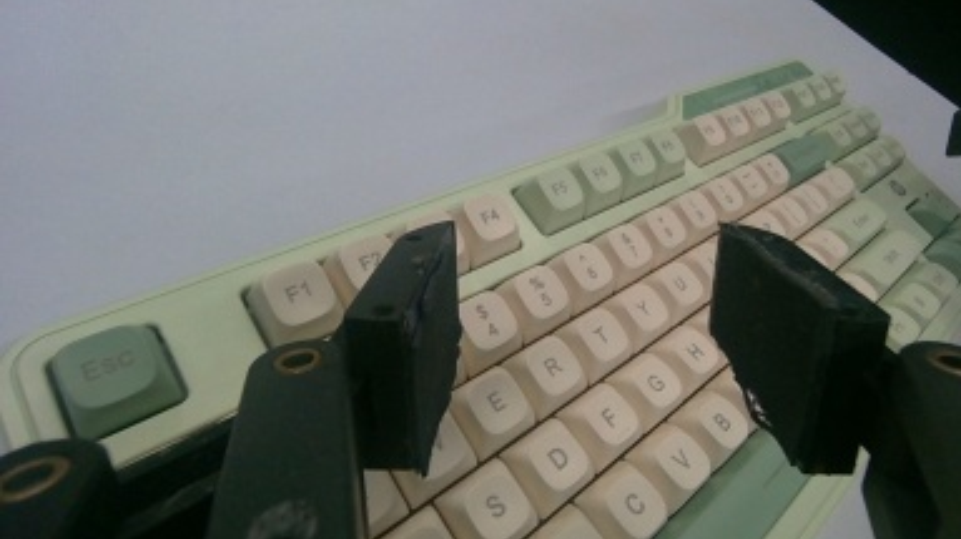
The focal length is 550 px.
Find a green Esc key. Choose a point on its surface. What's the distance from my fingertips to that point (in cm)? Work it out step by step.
Where the fingertips would meet: at (580, 265), depth ≈ 11.2 cm
Green Esc key: at (114, 374), depth ≈ 10.4 cm
Ahead = object depth − fingertip depth = 10.4 − 11.2 = -0.8 cm
Right of the fingertips ≈ -9.0 cm
Down from the fingertips ≈ 2.1 cm
Distance = √(ahead² + right² + down²) = √((-0.8)² + (-9.0)² + 2.1²) = 9.3 cm
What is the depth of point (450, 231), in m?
0.100
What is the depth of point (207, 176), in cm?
18.2
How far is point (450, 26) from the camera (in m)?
0.280
